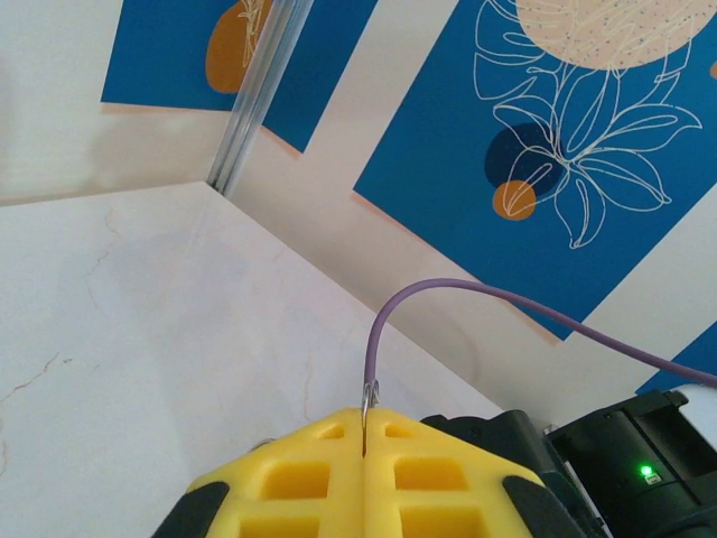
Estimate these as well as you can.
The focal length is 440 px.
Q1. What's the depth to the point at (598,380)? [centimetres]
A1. Depth: 67.7 cm.

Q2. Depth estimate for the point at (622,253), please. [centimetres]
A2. Close to 62.0 cm.

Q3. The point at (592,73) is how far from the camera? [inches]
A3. 22.8 in or so.

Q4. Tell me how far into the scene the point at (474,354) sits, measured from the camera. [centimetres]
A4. It's roughly 74.5 cm from the lens.

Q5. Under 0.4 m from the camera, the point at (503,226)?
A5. nope

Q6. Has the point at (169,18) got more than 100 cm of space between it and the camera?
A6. nope

